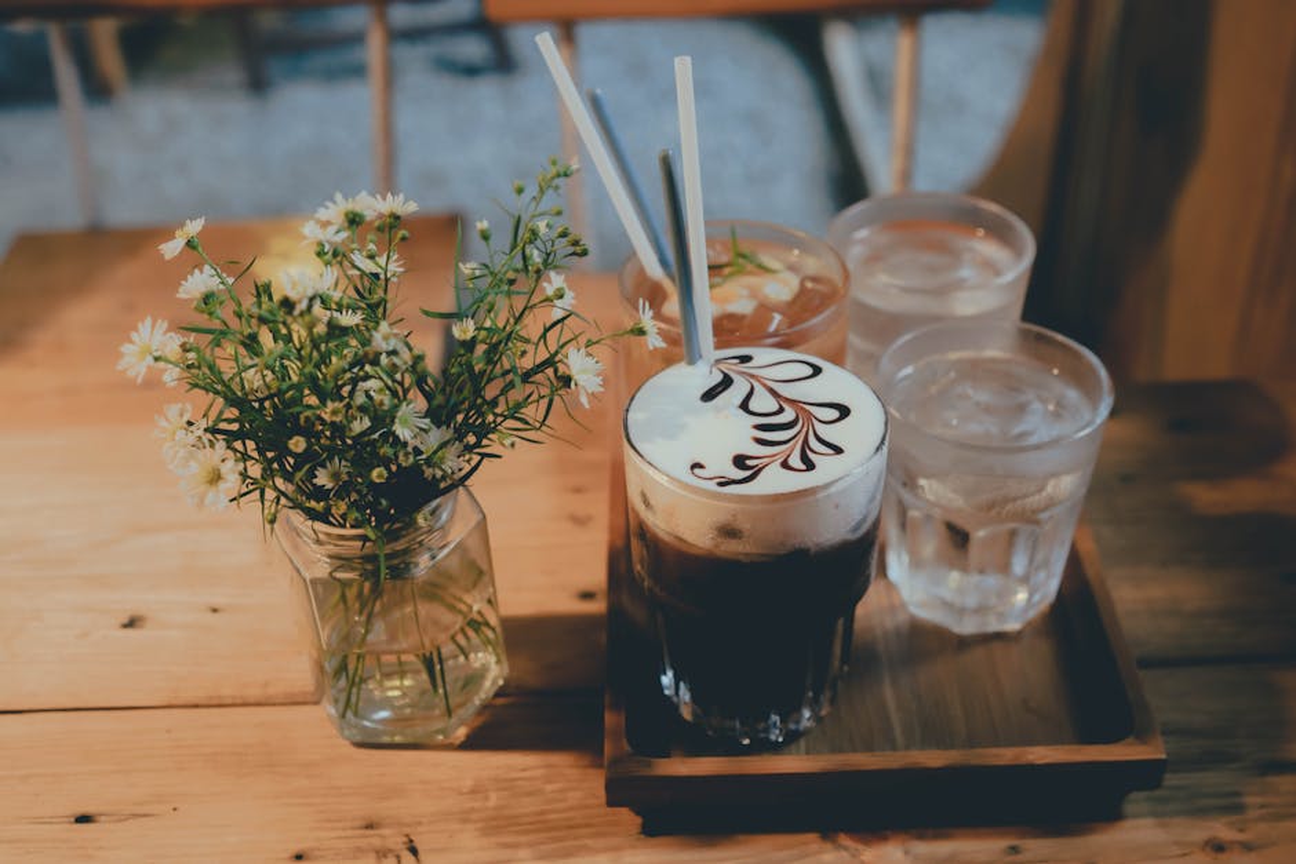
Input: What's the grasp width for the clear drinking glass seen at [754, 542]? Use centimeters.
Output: 8.1 centimeters
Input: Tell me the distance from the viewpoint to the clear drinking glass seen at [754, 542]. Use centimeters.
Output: 62.5 centimeters
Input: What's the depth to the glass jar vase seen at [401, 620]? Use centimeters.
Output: 67.7 centimeters
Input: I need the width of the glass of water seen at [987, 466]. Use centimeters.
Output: 7.3 centimeters
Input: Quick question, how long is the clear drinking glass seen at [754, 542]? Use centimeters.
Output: 13.0 centimeters
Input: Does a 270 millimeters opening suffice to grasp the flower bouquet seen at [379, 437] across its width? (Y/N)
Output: Y
